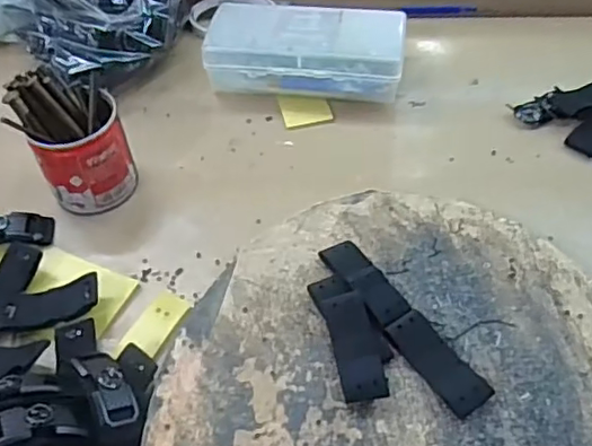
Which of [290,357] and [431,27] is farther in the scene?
[431,27]

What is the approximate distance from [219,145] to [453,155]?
0.190 meters

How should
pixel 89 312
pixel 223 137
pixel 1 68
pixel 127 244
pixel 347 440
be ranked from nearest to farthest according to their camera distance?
1. pixel 347 440
2. pixel 89 312
3. pixel 127 244
4. pixel 223 137
5. pixel 1 68

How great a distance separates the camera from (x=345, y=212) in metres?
0.455

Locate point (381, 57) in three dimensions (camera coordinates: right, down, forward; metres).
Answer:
(0.069, -0.133, 0.518)

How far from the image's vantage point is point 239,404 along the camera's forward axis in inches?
14.42

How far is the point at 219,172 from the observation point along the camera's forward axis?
0.512 m

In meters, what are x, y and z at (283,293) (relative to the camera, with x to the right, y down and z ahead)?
(-0.008, 0.045, 0.415)

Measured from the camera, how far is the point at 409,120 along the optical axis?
0.539m

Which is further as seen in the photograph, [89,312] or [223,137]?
[223,137]

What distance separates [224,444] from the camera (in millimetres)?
352

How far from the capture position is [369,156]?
515 millimetres

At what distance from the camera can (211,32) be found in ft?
1.795

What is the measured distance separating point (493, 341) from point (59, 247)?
30.4 centimetres

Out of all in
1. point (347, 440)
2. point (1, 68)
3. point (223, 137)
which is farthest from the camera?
point (1, 68)

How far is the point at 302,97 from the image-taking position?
0.560 m

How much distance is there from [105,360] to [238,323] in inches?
3.20

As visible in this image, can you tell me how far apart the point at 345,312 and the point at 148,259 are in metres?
0.155

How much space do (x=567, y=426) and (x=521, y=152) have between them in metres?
0.234

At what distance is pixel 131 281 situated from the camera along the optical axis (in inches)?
17.31

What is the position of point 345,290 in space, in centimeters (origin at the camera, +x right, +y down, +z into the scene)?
(3.1, 4.2, 39.7)

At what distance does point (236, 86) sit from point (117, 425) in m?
0.309

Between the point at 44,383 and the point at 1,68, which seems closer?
the point at 44,383
